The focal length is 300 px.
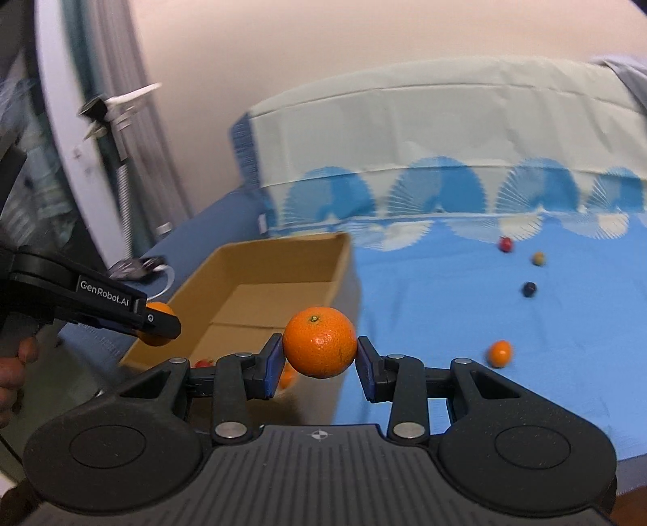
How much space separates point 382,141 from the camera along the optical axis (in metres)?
0.711

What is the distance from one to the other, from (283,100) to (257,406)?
77.2cm

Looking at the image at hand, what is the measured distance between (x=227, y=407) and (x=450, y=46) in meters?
0.975

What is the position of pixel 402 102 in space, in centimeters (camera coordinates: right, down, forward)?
(20.6, -42.1, 65.6)

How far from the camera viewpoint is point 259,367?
0.098 m

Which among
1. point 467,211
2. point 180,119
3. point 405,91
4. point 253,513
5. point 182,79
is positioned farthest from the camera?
point 180,119

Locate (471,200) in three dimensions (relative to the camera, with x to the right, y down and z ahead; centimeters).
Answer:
(38.7, -18.1, 69.6)

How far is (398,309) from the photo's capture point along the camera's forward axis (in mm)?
517

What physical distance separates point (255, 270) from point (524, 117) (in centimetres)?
75.7

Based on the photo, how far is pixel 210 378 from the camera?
88 mm

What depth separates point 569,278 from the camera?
434mm

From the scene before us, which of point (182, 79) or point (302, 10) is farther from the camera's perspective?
point (182, 79)

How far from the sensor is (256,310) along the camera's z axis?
1.864ft

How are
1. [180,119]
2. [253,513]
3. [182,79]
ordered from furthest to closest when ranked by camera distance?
[180,119], [182,79], [253,513]

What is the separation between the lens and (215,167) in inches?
43.00

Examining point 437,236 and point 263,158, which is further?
point 263,158

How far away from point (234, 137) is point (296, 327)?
838mm

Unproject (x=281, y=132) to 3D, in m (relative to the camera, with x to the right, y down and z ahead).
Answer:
(-0.108, -0.383, 0.780)

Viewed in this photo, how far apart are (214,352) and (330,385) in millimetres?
230

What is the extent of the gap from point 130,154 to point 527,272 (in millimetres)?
1125

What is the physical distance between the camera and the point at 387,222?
782mm

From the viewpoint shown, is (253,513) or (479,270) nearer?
(253,513)

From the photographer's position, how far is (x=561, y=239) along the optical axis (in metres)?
0.531
